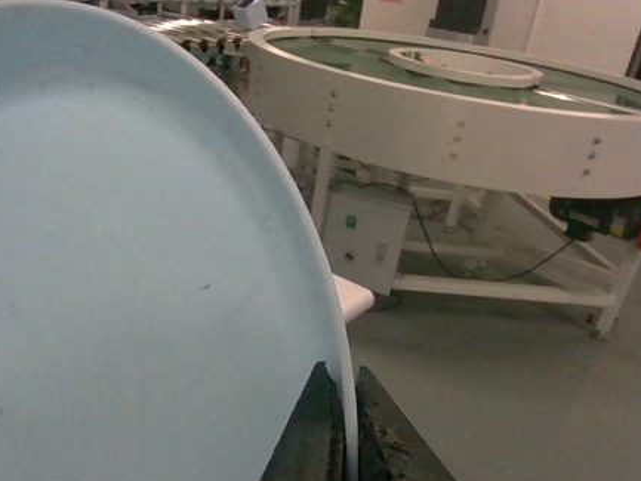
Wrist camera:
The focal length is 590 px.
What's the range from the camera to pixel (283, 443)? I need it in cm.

Its depth is about 7.7 cm.

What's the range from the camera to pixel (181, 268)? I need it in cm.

Its depth is about 12.0 cm.

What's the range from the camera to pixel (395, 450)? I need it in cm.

Its depth is about 7.7 cm.

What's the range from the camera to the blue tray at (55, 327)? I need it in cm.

Its depth is about 12.8 cm.

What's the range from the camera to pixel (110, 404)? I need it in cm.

Its depth is about 12.0 cm.

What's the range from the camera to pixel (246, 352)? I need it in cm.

Its depth is about 10.9 cm.

